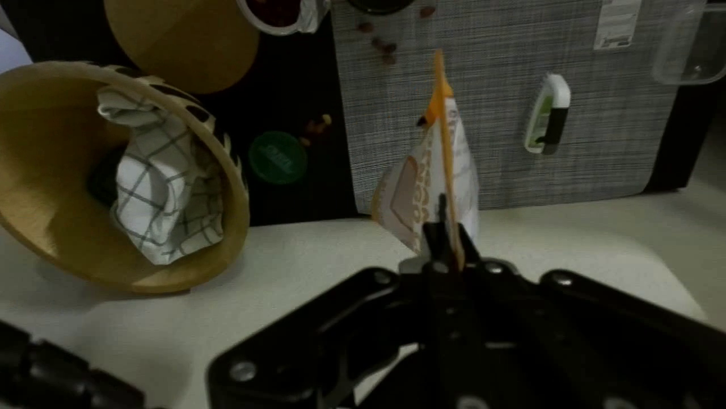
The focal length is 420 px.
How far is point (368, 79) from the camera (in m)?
0.549
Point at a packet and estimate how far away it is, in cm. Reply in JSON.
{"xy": [417, 190], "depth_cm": 18.1}
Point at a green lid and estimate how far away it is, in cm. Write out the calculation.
Location: (278, 158)
Opposite edges: (248, 158), (307, 158)
Size in the image = 307 - 248 = 59 px
Physical size ~ 8.8 cm
Distance from the camera = focal length * physical size / size in the image = 420 * 8.8 / 59 = 62.6 cm
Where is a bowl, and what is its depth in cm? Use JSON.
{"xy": [51, 187], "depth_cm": 53.6}
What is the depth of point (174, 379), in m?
0.483
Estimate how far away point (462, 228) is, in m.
0.158
